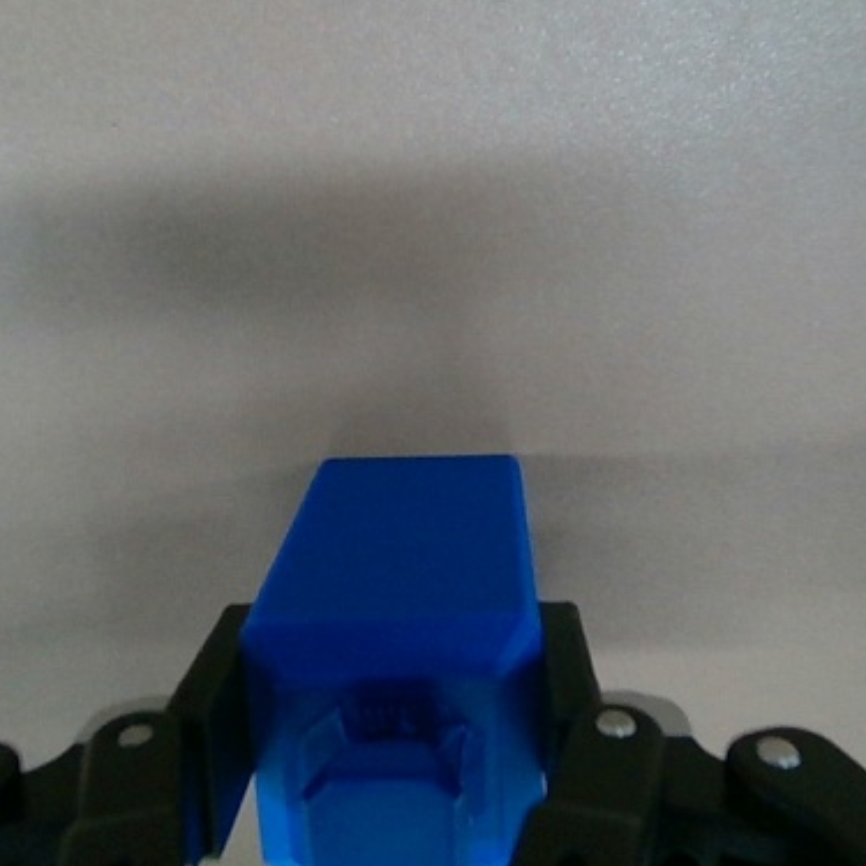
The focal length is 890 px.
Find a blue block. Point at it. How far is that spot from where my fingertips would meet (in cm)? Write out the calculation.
Where the fingertips would meet: at (407, 626), depth ≈ 15.5 cm
Blue block: at (393, 643), depth ≈ 12.8 cm
Ahead = object depth − fingertip depth = 12.8 − 15.5 = -2.7 cm
Right of the fingertips ≈ 0.0 cm
Down from the fingertips ≈ -0.7 cm
Straight-line distance = √(ahead² + right² + down²) = √((-2.7)² + 0.0² + (-0.7)²) = 2.8 cm
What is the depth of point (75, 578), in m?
0.20
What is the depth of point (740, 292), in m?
0.19
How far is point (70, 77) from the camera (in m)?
0.18
